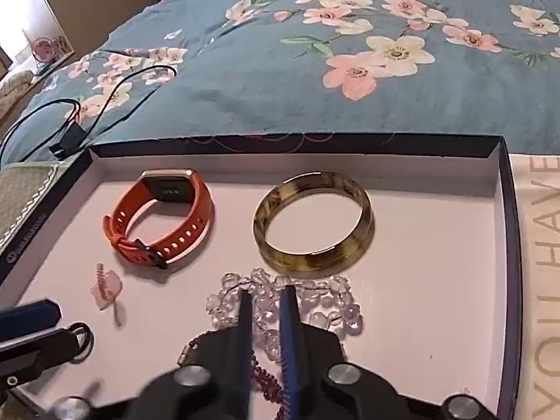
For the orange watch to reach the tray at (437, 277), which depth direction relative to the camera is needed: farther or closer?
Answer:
Closer
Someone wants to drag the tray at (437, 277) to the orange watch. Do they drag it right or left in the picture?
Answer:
Left
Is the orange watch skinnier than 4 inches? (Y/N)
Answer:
Y
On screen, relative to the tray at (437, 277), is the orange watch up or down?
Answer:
Up
